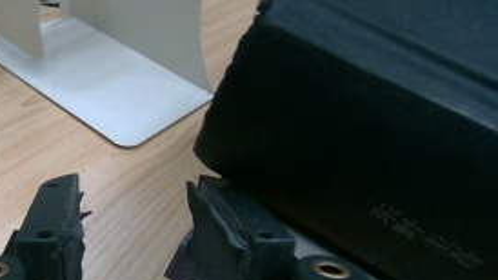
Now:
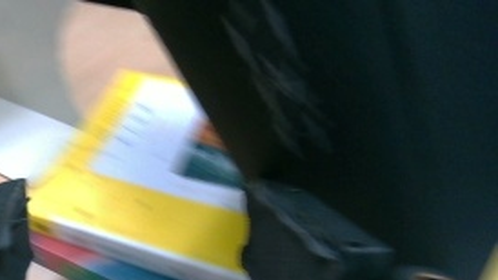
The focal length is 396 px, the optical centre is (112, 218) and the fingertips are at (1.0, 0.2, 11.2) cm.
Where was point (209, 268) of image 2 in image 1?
out of view
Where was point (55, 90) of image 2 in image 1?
[185, 41]
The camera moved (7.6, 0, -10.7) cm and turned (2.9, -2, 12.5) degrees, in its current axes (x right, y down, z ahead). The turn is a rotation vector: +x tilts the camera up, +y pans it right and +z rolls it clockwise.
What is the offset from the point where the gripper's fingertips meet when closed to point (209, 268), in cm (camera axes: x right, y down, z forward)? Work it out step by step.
Same point in image 1: out of view, so can't triangulate
Depth ≈ 17.9 cm
Right of the camera = (x - centre x) · depth / focal length = (209 - 112) · 17.9 / 396 = 4.4 cm
Down from the camera = (y - centre y) · depth / focal length = (268 - 218) · 17.9 / 396 = 2.3 cm
Offset = (right, down, depth) - fingertips = (4.4, 2.3, 17.9) - (1.0, 0.2, 11.2) = (3.4, 2.1, 6.7) cm
Is that point where the fingertips would close? no
